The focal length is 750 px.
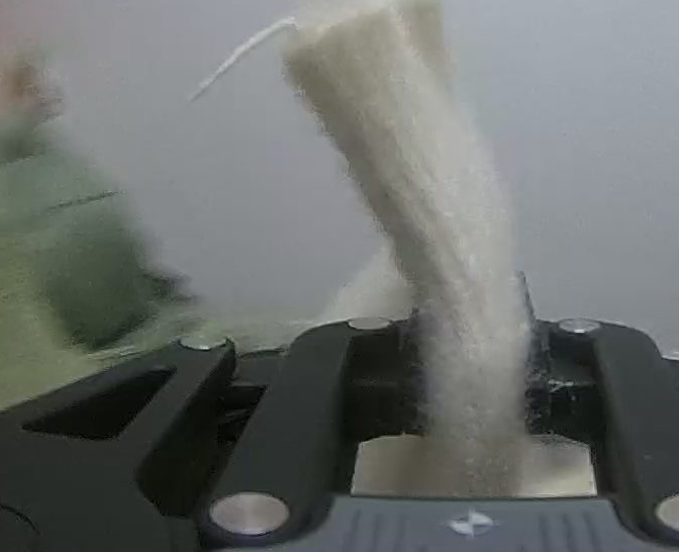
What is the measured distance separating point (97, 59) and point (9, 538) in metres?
2.010

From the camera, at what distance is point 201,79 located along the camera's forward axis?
185.2 centimetres

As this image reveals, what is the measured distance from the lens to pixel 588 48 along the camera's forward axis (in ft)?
4.853

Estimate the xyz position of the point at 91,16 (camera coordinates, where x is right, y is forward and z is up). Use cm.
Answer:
(-67.5, 184.5, 64.3)

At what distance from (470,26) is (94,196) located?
106.7 centimetres

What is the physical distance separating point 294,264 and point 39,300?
4.326 ft

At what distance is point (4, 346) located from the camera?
60.6 centimetres

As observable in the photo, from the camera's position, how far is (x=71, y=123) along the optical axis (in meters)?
1.957

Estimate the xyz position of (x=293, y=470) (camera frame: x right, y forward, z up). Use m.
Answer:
(-0.005, 0.076, -0.020)

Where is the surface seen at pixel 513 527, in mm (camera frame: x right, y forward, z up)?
(15, 65, -23)

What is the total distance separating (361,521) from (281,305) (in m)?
1.961

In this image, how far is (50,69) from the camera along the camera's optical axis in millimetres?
1915

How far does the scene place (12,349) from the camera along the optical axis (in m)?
0.607

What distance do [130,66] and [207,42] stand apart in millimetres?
231

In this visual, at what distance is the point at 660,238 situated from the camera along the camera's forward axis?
1582mm

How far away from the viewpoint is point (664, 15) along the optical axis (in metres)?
1.388

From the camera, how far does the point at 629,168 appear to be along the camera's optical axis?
60.82 inches
